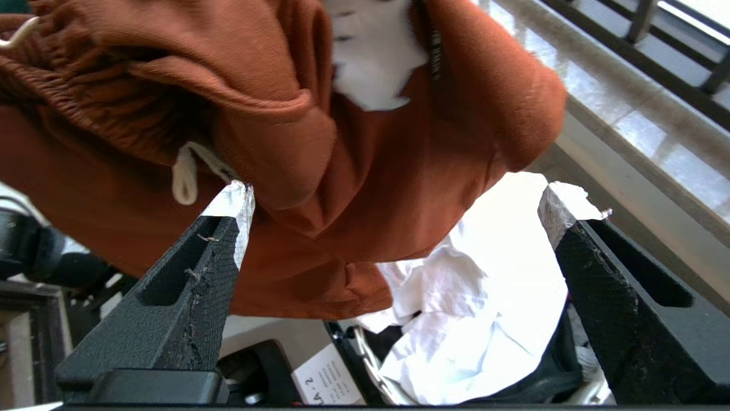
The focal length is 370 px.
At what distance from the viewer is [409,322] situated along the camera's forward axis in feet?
1.804

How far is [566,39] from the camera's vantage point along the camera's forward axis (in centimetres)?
63.8

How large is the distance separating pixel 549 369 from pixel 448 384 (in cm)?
12.6

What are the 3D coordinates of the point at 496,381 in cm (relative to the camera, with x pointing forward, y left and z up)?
(44.6, -15.8, -21.2)

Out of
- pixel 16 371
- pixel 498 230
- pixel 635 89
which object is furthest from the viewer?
pixel 16 371

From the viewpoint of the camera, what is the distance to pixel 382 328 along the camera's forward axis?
1.789ft

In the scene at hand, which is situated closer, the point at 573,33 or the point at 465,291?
the point at 465,291

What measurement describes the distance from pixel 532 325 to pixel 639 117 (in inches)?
13.94

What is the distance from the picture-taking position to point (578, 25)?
0.610 m

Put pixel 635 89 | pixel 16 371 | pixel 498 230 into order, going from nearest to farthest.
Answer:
pixel 498 230, pixel 635 89, pixel 16 371

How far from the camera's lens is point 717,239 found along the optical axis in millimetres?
507

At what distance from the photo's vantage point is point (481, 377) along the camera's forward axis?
45.4cm

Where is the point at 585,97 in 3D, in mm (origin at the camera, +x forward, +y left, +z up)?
(586, -351, 172)

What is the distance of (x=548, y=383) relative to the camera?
43.9 centimetres

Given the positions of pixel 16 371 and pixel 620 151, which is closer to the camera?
pixel 620 151

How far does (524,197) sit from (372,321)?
27.4cm

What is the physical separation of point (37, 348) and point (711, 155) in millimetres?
1780

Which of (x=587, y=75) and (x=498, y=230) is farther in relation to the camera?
(x=587, y=75)

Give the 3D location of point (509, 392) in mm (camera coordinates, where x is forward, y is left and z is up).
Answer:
(440, -173, -223)

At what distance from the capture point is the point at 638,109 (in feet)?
1.808

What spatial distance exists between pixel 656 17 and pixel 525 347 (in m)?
0.508

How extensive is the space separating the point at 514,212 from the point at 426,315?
0.195 meters

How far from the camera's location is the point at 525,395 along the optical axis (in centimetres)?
43.4
